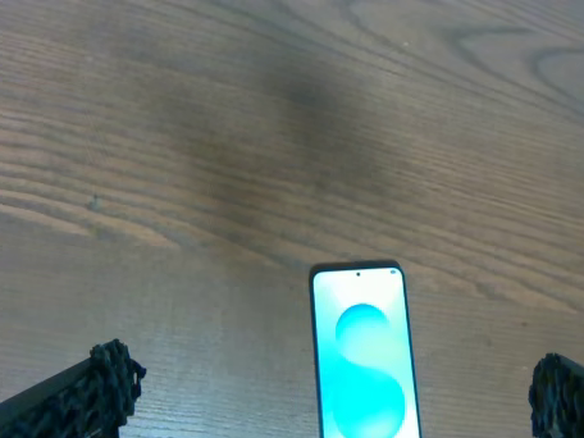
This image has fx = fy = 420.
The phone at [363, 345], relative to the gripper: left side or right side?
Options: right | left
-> right
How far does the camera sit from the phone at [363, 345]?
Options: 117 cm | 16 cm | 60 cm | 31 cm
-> 31 cm
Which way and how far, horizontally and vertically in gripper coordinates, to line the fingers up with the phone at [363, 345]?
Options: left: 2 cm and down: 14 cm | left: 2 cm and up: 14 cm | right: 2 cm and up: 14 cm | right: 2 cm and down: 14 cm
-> right: 2 cm and down: 14 cm
